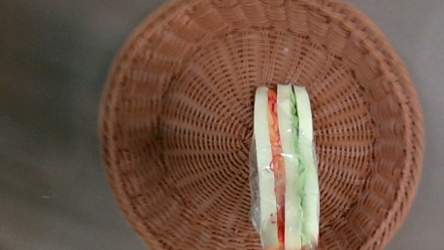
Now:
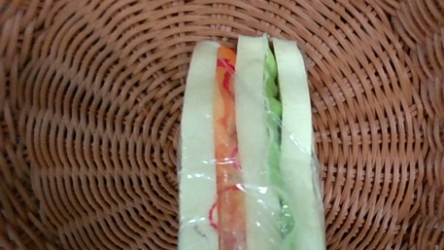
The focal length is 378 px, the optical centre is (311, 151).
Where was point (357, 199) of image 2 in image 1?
[337, 165]
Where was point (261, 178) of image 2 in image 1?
[290, 151]
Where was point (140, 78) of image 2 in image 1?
[226, 103]
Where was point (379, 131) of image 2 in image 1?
[347, 129]
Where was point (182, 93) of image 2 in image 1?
[247, 111]
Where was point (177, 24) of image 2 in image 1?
[245, 77]
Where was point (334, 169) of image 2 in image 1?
[324, 149]
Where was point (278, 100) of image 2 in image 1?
[297, 116]
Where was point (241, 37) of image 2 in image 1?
[278, 85]
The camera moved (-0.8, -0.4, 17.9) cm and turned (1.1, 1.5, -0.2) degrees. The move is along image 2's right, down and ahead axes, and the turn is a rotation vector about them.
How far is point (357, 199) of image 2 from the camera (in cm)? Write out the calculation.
Same point in image 1: (337, 165)
Lens distortion: small
Corrected for the turn = (337, 165) rotated by (-1.1, -1.5, 0.2) degrees = (327, 172)
Disparity in x = 327 - 357 = -30 px
Pixels from centre = 327 - 311 = 16 px
Depth = (focal length * move right - pixels from centre * move ahead) / disparity = (378 * (-0.8) - 16 * 17.9) / (-30) = (-302.4 - 286.4) / (-30) = -588.8 / (-30) = 19.6 cm
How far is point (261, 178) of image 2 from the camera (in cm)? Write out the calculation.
Same point in image 1: (290, 151)
Lens distortion: small
Corrected for the turn = (290, 151) rotated by (-1.1, -1.5, 0.2) degrees = (280, 158)
Disparity in y = 158 - 178 = -20 px
Pixels from centre = 158 - 151 = 7 px
Depth = (focal length * move down - pixels from centre * move ahead) / disparity = (378 * (-0.4) - 7 * 17.9) / (-20) = (-151.2 - 125.3) / (-20) = -276.5 / (-20) = 13.8 cm
